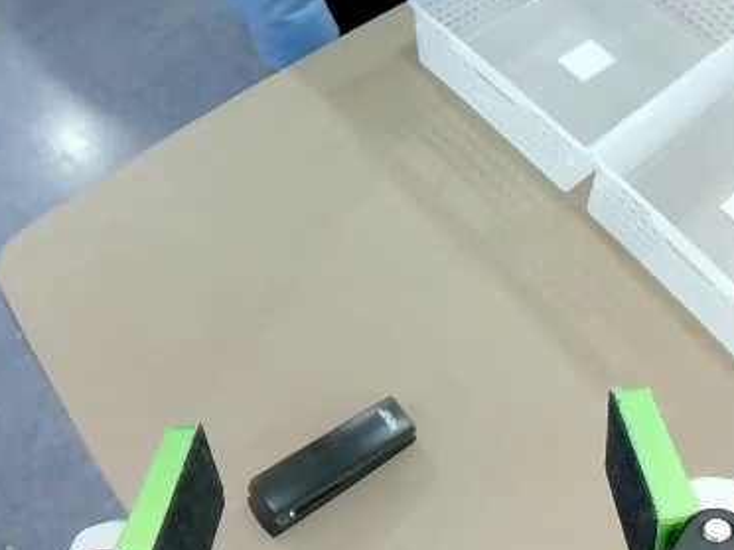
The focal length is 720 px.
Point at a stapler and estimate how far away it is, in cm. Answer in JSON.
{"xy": [332, 464], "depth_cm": 43.4}
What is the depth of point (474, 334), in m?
0.524
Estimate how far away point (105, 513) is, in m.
1.277
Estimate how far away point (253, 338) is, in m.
0.525
